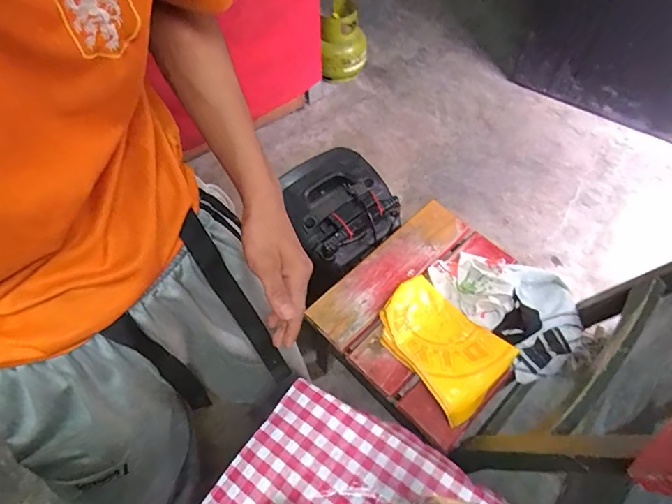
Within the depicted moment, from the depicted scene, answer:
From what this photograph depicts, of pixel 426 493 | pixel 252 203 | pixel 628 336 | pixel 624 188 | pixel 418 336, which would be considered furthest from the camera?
pixel 624 188

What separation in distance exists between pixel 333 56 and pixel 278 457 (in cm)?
162.9

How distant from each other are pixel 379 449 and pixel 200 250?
0.969 ft

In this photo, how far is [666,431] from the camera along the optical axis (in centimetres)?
38.1

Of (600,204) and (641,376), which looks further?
(600,204)

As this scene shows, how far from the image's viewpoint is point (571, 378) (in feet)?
3.898

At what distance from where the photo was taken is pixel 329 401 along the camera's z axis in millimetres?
531

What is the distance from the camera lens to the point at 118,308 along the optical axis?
0.386 meters

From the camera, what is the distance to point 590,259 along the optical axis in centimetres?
138.6

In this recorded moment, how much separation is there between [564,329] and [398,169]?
97.9 cm

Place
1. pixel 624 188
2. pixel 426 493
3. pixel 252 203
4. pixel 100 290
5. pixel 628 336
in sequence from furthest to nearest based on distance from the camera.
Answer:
pixel 624 188
pixel 628 336
pixel 426 493
pixel 252 203
pixel 100 290

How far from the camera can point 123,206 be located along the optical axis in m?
0.376

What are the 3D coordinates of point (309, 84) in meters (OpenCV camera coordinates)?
(-0.102, -0.658, 1.730)

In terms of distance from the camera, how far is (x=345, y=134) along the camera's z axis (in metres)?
1.747

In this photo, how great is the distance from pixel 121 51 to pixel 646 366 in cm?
110.7

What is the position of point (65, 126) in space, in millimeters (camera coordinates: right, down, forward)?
(-175, -81, 291)

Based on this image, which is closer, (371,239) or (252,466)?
(252,466)

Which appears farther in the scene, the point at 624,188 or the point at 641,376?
the point at 624,188

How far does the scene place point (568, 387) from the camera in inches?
46.63

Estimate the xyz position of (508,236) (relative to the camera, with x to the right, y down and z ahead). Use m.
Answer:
(0.560, -0.051, 1.402)

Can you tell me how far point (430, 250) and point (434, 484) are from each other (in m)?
0.541

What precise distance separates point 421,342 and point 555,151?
111.1 cm

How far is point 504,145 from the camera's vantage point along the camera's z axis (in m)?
1.610
